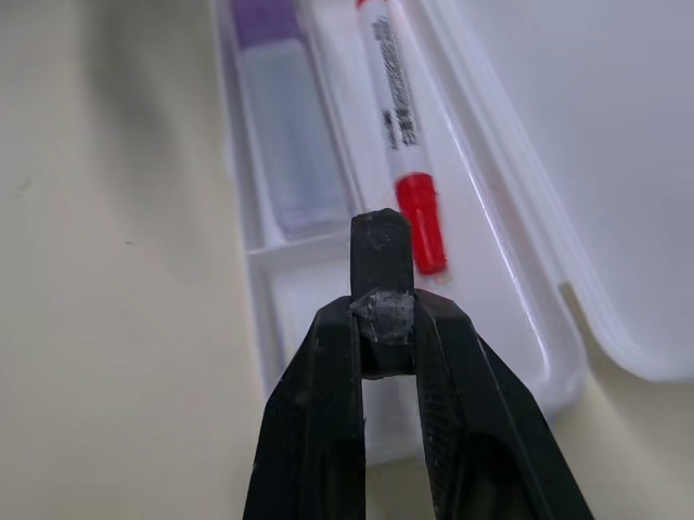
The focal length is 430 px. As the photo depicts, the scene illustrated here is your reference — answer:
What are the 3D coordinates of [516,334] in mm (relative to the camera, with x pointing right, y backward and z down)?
(54, -132, 23)

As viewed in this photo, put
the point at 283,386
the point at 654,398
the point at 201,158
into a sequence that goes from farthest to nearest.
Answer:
the point at 201,158
the point at 654,398
the point at 283,386

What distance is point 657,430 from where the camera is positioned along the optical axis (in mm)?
121

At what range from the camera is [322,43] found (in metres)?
0.18

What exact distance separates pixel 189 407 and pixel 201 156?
9.2 centimetres

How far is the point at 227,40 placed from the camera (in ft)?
0.61

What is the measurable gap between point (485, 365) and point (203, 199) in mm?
120

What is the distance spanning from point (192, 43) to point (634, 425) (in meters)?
0.22

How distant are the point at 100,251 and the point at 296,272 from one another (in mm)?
71

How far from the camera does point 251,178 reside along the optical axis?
0.16 meters

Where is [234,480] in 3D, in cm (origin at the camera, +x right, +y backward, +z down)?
(-3.0, -11.9, 6.2)

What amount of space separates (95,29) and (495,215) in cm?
19.4

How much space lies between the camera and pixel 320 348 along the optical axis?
0.07m

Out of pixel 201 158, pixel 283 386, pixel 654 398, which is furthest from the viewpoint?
pixel 201 158

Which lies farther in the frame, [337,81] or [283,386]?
[337,81]

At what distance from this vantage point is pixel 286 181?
0.16 meters

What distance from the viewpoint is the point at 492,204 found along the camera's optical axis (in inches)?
5.88

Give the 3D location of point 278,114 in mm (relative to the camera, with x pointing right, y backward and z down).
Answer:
(-25, -165, -57)

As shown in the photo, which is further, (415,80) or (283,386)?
(415,80)

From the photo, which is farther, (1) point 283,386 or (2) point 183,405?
(2) point 183,405

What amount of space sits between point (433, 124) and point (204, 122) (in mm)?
90

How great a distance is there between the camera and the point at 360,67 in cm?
17.6

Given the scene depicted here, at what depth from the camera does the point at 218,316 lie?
13.8cm
